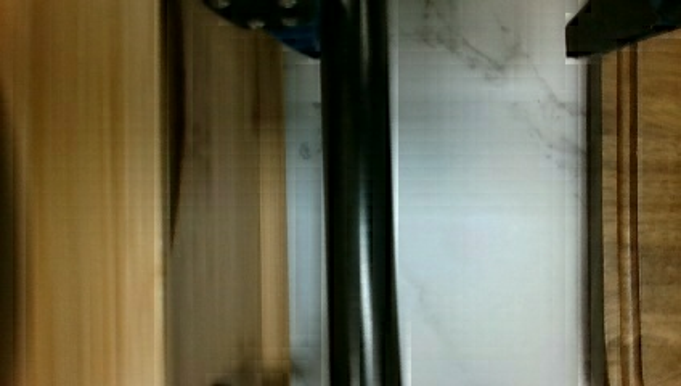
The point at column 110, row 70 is 12.9 centimetres above the countertop.
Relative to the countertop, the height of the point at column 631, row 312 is 1.6 centimetres.
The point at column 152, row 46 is 12.8 centimetres above the countertop.
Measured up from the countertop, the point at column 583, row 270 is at 0.0 centimetres.
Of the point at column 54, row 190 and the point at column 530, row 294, the point at column 530, row 294 is lower.
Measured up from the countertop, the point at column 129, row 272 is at 12.9 centimetres.
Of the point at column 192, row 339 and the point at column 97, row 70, the point at column 97, row 70 is higher.
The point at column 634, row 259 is 1.6 centimetres above the countertop.
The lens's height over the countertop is 23.2 centimetres.
